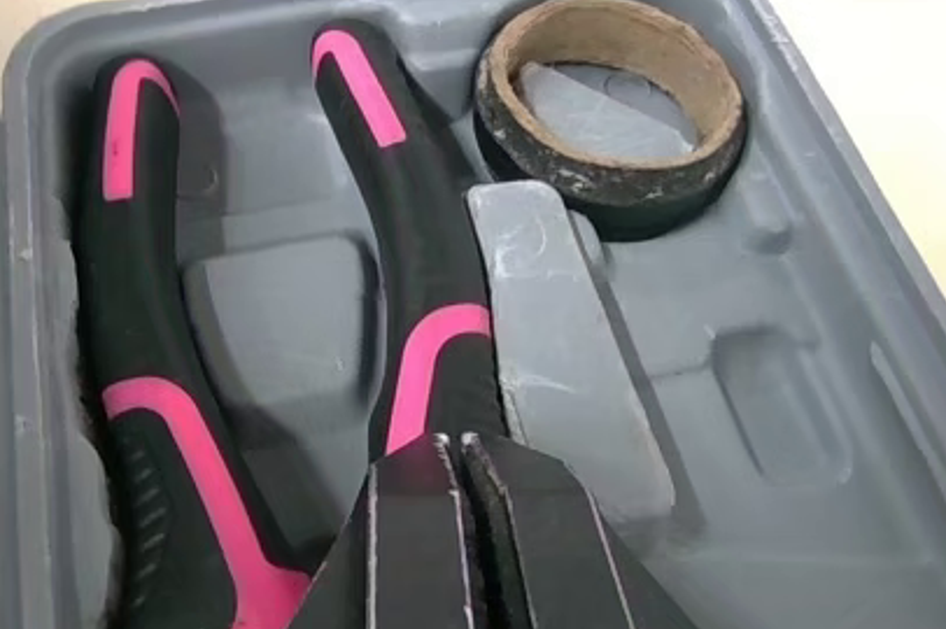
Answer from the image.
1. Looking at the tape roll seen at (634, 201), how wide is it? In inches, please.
roughly 1.7in
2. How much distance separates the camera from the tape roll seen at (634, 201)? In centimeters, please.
roughly 13.4cm
